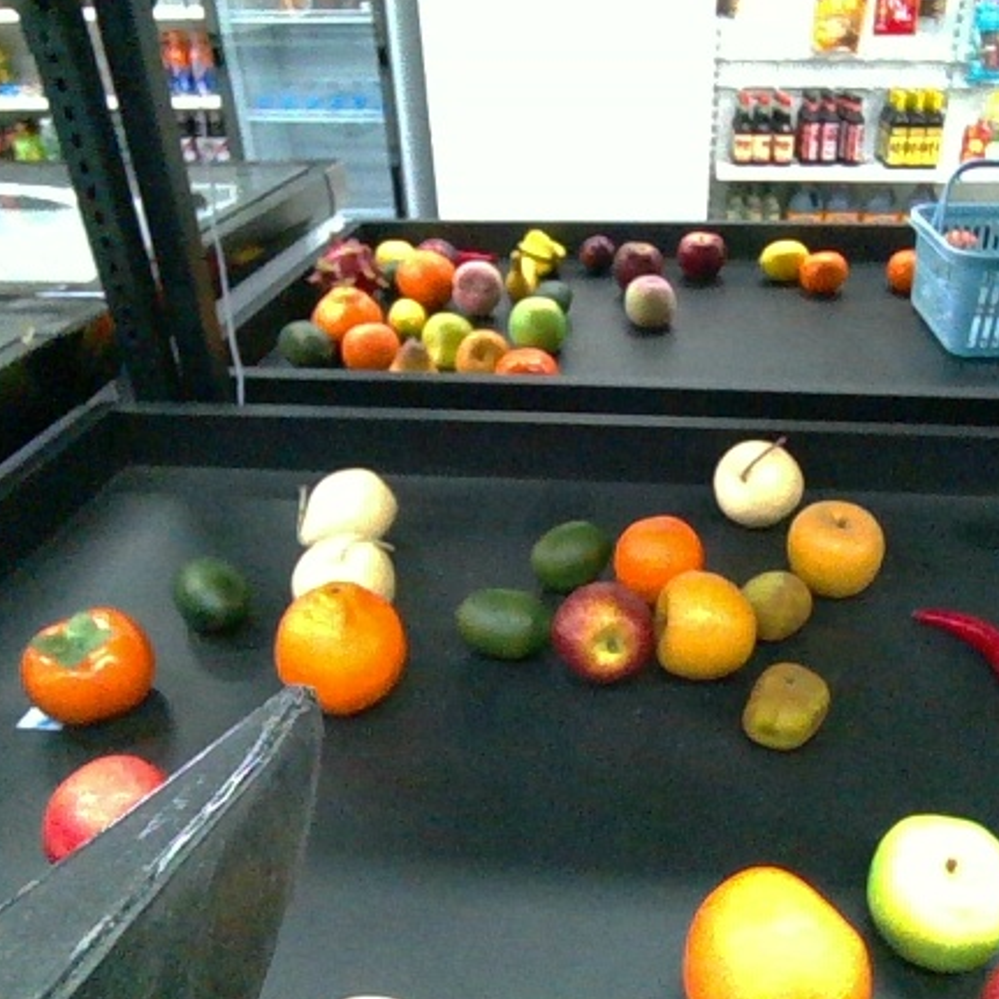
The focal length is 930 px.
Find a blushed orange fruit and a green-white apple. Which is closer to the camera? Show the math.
Blushed orange fruit: pixel (777, 967), depth ≈ 45.6 cm
Green-white apple: pixel (942, 881), depth ≈ 51.5 cm
Depths: 45.6 < 51.5
Closer to the camera: blushed orange fruit
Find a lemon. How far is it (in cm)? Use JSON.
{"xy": [782, 260], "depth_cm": 201.1}
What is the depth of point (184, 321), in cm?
102.1
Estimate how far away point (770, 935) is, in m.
0.467
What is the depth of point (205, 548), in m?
0.929
